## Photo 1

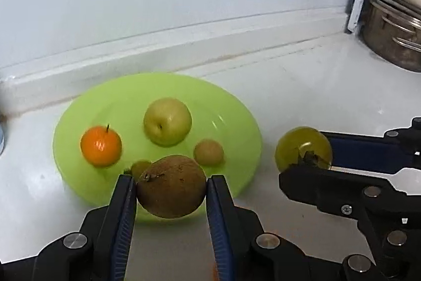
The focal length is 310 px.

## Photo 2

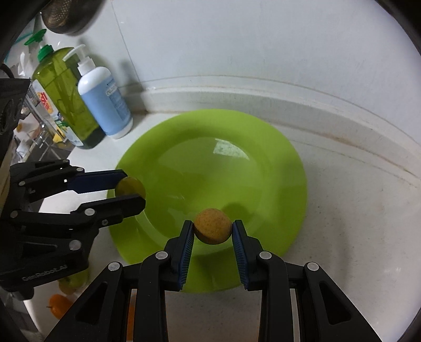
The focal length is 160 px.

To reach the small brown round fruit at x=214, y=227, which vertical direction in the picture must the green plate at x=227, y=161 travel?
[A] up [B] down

B

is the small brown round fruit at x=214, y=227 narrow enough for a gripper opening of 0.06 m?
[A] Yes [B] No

A

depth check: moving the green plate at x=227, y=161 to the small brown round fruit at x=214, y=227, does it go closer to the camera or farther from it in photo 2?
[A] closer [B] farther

A

